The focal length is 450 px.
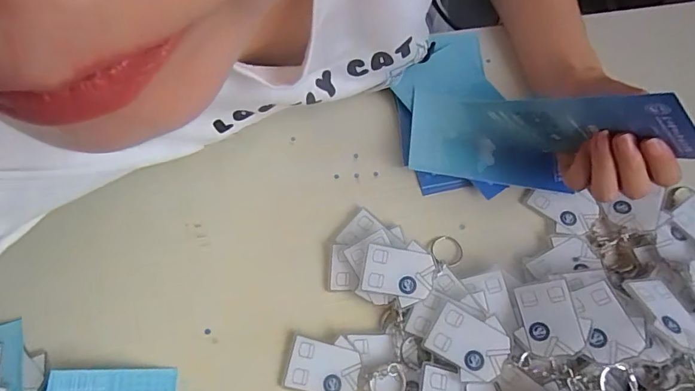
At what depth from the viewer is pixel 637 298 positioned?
0.301 metres

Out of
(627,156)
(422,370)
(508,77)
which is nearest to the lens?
(627,156)

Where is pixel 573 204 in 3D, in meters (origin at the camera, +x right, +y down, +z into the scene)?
(0.179, 0.007, 0.358)

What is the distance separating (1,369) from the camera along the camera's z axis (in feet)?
0.997

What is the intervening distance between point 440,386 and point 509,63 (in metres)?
0.288

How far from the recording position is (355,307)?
32.9cm

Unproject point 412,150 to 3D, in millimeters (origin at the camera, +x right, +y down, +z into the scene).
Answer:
(52, -36, 358)

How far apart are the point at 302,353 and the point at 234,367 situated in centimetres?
4.9

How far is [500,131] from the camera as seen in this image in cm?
37.5

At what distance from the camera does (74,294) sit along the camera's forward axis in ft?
1.096

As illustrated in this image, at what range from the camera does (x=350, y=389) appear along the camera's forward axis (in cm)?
30.4

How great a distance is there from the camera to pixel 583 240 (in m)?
0.345

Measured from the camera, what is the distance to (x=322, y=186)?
14.56 inches

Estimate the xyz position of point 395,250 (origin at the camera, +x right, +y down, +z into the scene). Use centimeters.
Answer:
(3.5, 4.0, 32.8)

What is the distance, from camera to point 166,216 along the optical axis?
353 mm

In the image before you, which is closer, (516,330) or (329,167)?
(516,330)

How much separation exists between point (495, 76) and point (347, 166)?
0.170 meters

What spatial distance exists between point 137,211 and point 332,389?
0.198m

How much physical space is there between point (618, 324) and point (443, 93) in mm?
218

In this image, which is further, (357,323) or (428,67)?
(428,67)

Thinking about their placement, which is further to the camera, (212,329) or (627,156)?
(212,329)

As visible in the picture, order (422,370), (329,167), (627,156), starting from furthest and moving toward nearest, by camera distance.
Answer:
(329,167) > (422,370) > (627,156)

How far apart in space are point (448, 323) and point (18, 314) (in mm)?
306
